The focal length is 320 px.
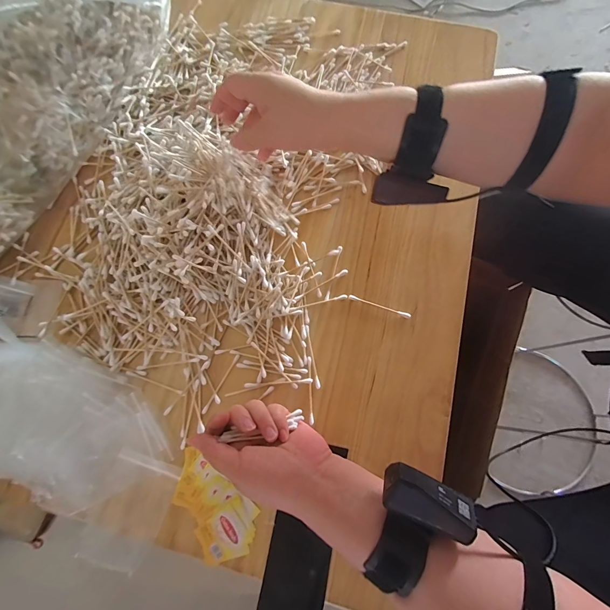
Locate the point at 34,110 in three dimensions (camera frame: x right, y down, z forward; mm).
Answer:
(-330, -238, 396)

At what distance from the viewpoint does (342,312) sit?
380mm

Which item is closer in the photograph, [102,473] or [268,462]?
[268,462]

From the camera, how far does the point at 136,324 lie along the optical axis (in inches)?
14.61

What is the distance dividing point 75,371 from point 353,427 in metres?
0.30

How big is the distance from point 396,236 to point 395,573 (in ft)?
1.09

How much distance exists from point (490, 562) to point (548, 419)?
73.2 cm

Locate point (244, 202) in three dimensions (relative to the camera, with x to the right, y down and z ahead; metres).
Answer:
(-0.071, -0.122, 0.385)

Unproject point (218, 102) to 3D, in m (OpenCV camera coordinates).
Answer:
(-0.091, -0.213, 0.341)

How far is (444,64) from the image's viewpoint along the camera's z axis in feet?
1.58

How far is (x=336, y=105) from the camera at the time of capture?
0.961 feet

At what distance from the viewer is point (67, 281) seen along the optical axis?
1.283ft

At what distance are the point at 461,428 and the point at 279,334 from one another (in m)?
0.33

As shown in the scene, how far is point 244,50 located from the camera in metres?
0.49

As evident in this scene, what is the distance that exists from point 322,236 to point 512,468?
755 mm

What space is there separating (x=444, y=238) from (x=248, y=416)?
0.31 m

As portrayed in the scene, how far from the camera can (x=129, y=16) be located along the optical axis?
0.43 meters

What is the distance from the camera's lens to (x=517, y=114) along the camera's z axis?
26.9 centimetres

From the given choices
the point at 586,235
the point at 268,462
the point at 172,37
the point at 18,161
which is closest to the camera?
the point at 268,462

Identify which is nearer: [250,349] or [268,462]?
[268,462]

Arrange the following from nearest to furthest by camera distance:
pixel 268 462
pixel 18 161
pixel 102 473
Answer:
pixel 268 462
pixel 102 473
pixel 18 161

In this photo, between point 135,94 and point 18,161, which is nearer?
point 18,161

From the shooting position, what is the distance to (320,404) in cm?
35.2
